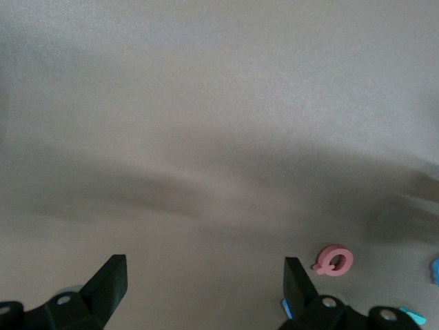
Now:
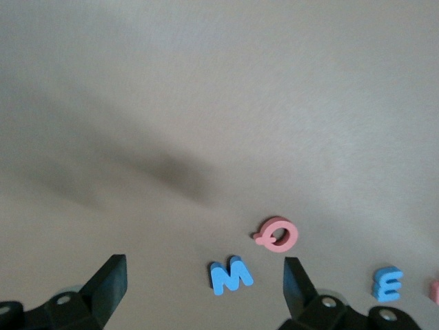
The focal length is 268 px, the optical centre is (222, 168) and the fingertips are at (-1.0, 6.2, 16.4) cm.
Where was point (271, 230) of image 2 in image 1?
[329, 259]
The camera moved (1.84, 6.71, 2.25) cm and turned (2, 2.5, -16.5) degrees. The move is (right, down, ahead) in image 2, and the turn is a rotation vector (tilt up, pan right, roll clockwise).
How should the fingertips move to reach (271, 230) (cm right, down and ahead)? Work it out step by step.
Same point in image 1: (329, 259)
Lens distortion: small
With the camera's turn undone = (329, 259) rotated by (-2, -2.5, 16.5) degrees = (286, 293)
Parallax in y = 293 - 230 = 63 px
Pixels from centre = 293 - 168 = 125 px
Depth = (focal length * move down - pixels from centre * move ahead) / parallax = (268 * 6.71 - 125 * 2.25) / 63 = (1798.28 - 281.25) / 63 = 1517.03 / 63 = 24.1 cm
Right of the camera = (x - centre x) * depth / focal length = (271 - 222) * 24.1 / 268 = 4.4 cm
Down from the camera = (y - centre y) * depth / focal length = (230 - 168) * 24.1 / 268 = 5.6 cm
From the fingertips = (right, down, depth) - fingertips = (4.4, 5.6, 24.1) - (-1.0, 6.2, 16.4) = (5.4, -0.6, 7.7) cm
Between the fingers? no
